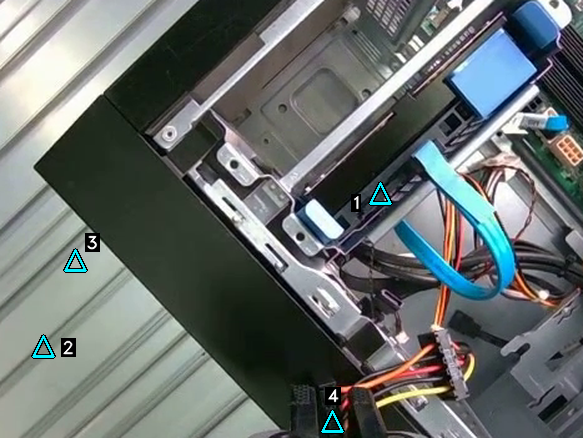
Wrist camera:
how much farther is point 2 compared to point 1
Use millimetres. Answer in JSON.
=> {"estimate_mm": 169}
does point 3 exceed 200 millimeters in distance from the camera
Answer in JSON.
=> {"estimate": true}
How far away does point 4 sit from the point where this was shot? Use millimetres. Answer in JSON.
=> {"estimate_mm": 159}
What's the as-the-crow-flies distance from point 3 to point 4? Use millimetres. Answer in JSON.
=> {"estimate_mm": 258}
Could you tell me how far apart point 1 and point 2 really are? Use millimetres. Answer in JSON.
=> {"estimate_mm": 289}
